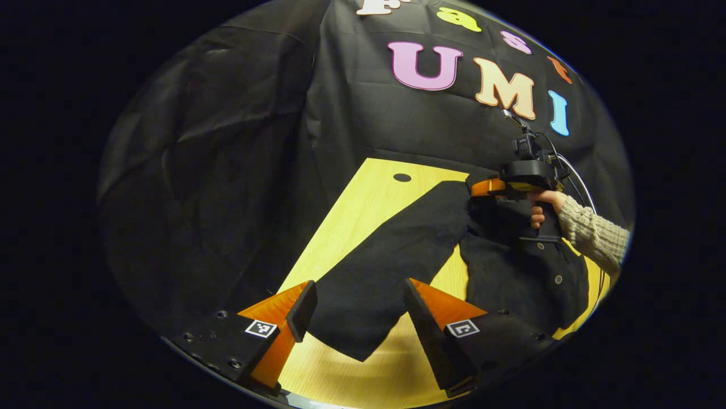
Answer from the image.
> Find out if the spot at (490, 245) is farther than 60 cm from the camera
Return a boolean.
false
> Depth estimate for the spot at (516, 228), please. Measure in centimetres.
27.9
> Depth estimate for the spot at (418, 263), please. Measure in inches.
9.7
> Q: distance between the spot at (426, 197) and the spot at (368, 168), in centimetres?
21.9
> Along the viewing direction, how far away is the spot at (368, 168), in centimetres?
53.6
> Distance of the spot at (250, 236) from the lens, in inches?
17.0
